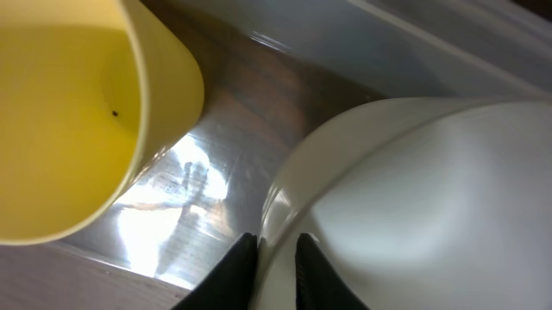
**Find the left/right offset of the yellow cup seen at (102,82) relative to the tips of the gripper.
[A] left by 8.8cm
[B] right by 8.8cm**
A

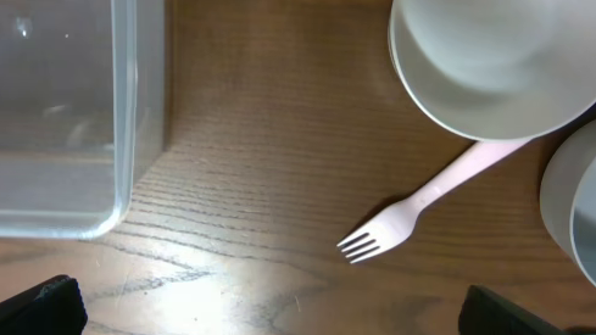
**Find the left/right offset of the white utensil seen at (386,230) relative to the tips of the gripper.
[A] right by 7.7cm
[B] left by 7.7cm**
A

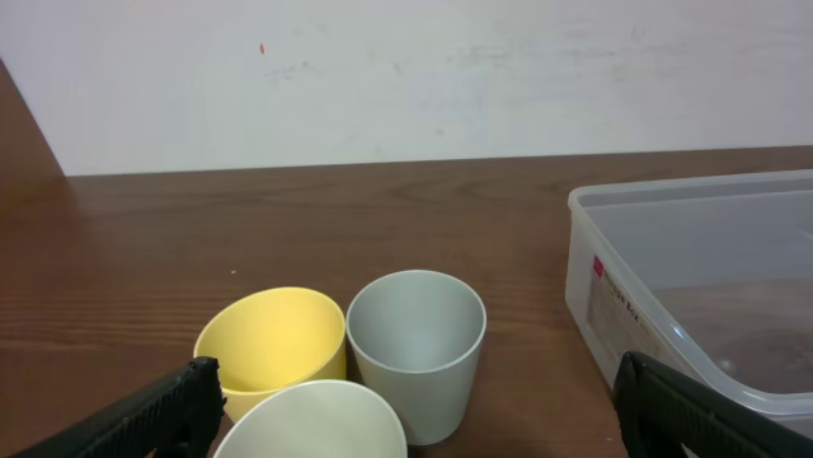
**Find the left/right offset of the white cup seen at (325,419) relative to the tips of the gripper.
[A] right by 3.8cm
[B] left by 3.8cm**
B

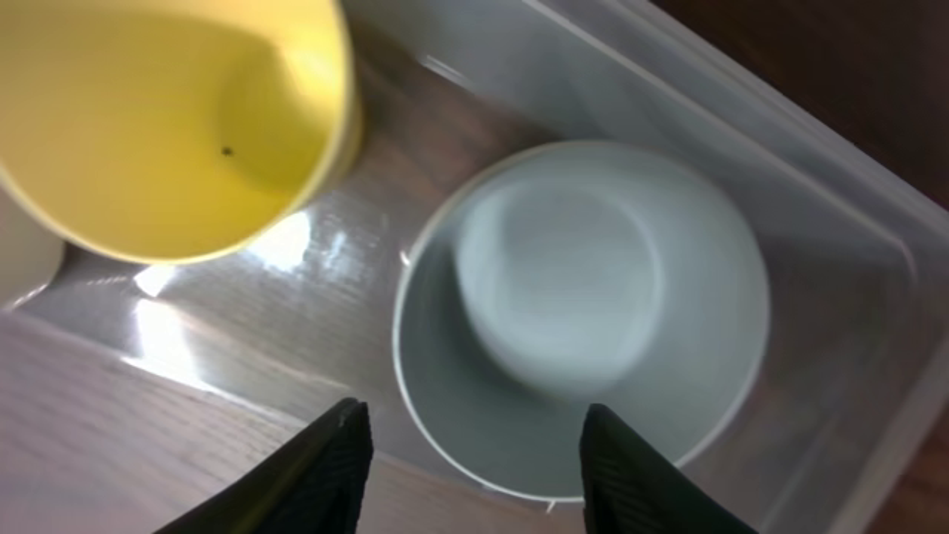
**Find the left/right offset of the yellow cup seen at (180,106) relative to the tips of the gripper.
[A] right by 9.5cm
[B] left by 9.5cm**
B

